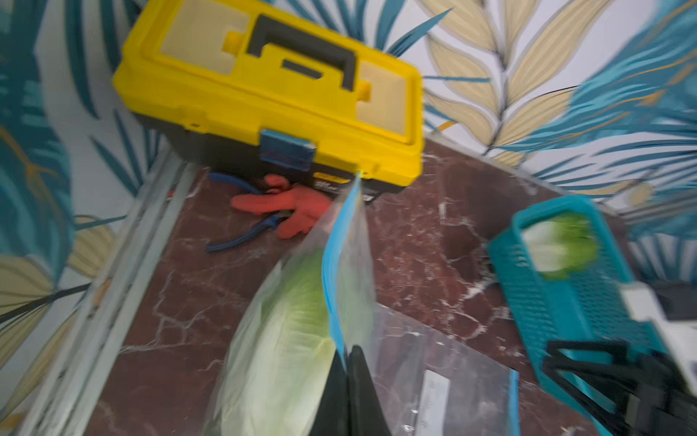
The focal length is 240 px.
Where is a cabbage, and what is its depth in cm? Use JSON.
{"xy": [560, 241], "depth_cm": 48.3}
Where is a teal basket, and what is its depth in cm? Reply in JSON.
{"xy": [574, 309], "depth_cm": 55.7}
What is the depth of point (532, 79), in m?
0.46
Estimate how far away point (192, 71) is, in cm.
24.9
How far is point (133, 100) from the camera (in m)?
0.25
